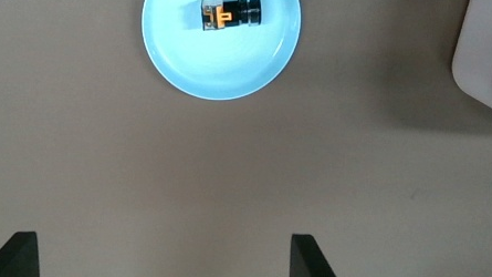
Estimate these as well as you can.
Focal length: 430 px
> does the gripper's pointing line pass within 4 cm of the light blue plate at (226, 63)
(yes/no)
no
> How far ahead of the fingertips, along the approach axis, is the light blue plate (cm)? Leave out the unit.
37.5
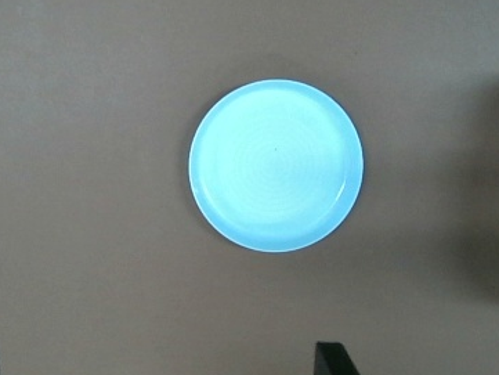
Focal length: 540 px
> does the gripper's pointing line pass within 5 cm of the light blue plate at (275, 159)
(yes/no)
no
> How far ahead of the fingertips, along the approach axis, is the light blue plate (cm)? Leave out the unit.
43.0
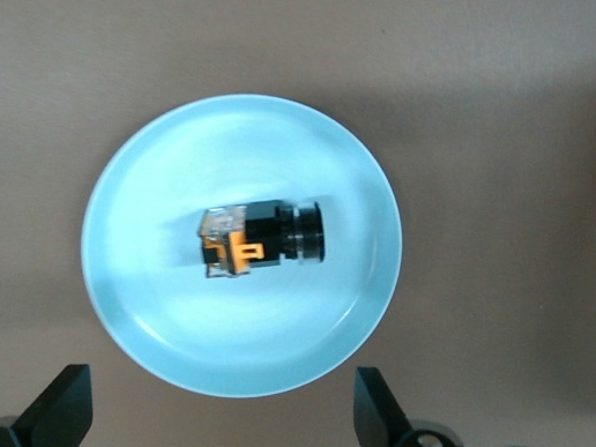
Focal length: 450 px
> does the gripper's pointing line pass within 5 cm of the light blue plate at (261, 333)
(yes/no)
yes
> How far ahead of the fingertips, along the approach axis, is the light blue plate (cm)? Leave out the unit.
12.7
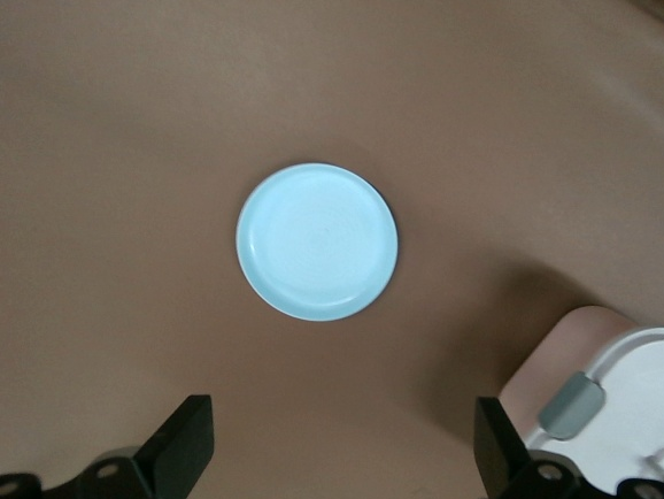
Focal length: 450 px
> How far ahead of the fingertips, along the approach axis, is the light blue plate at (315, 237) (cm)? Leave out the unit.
37.2
